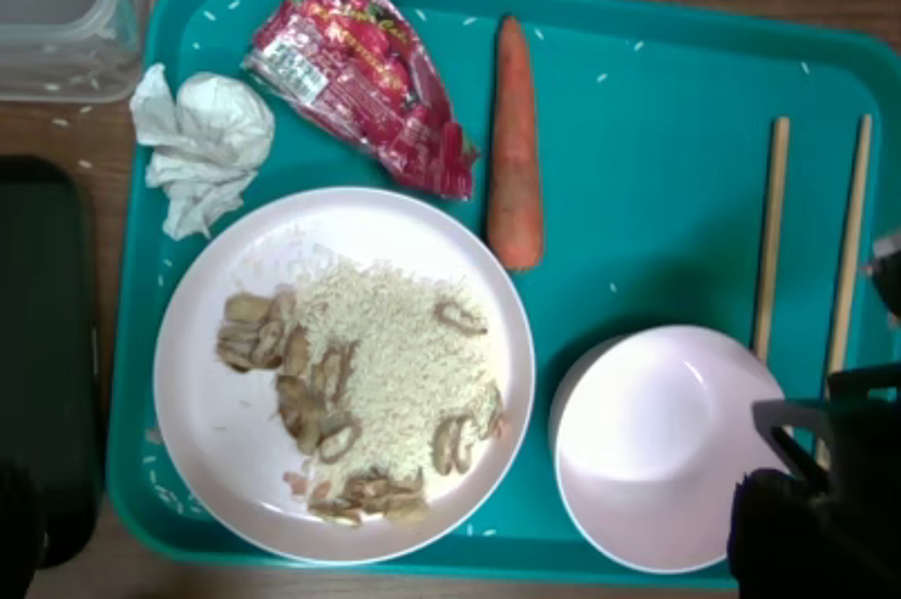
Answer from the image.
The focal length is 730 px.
Comparing the white tissue seen at (204, 130) with the tray seen at (651, 128), the object closer to the gripper's fingertips is the white tissue.
direction to move the orange carrot seen at (513, 206) to reach the tray seen at (651, 128), left or right: right
The sideways direction that takes the gripper toward the crinkled red snack wrapper seen at (338, 59) is left.
The vertical direction in the picture that takes the orange carrot seen at (513, 206) to the crinkled red snack wrapper seen at (338, 59) is up.
